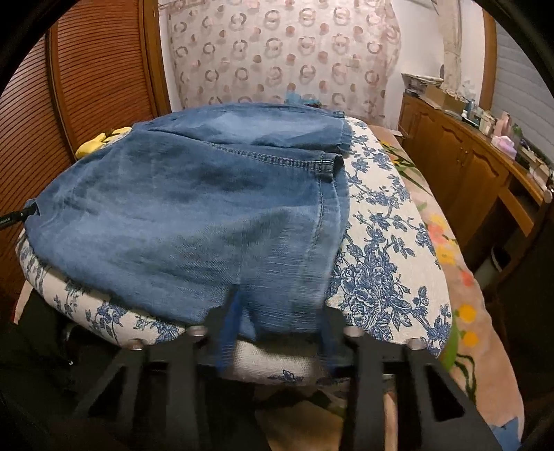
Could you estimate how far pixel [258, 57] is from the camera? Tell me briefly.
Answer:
145.8 centimeters or so.
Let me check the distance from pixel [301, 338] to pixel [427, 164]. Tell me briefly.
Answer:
About 177.7 centimeters, straight-line.
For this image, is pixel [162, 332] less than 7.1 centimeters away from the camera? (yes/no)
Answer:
No.
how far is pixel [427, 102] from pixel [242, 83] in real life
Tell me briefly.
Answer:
It comes to 165.3 centimeters.
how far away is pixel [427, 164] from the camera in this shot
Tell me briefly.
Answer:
Close to 130.0 centimeters.
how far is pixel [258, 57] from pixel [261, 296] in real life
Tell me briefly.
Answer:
Somewhere around 214.2 centimeters.
